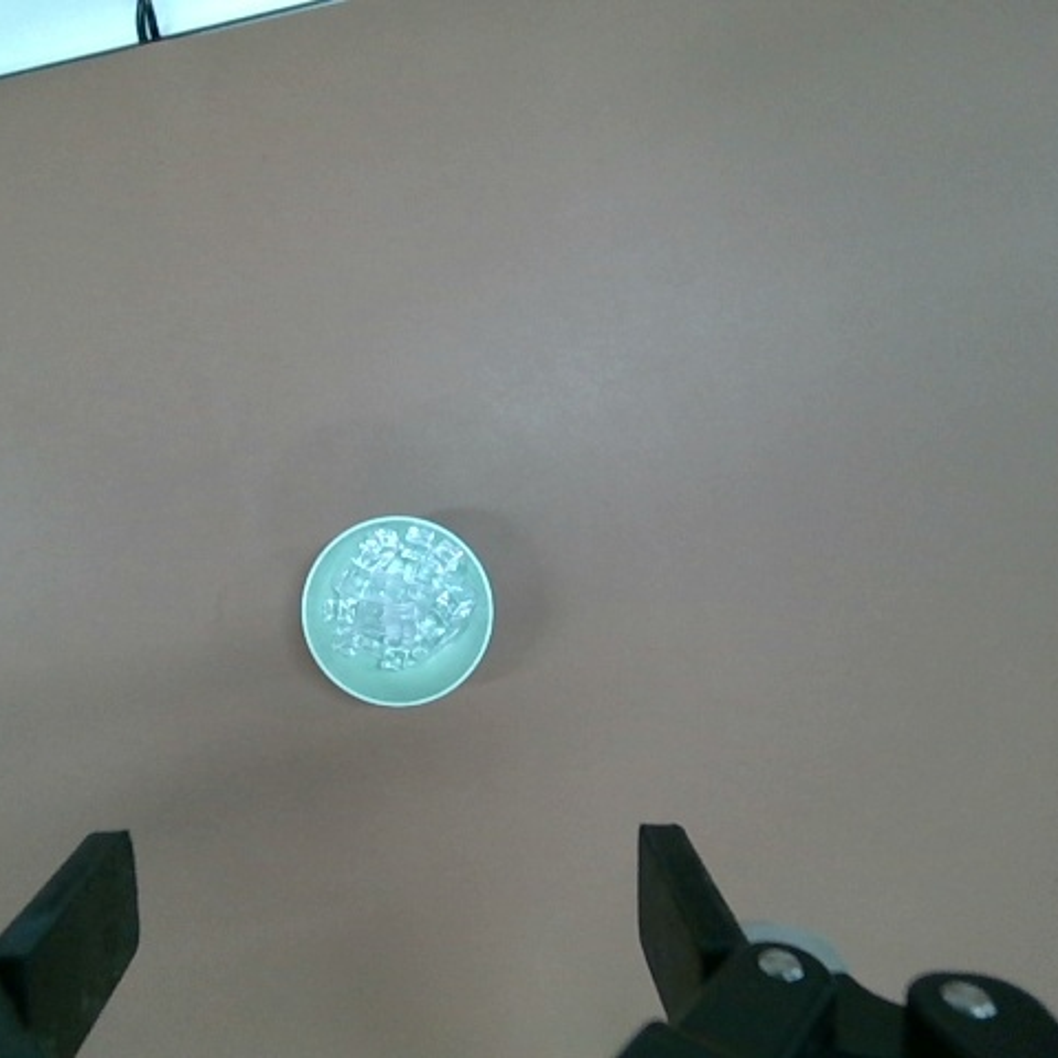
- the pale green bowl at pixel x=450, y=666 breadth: 14 cm
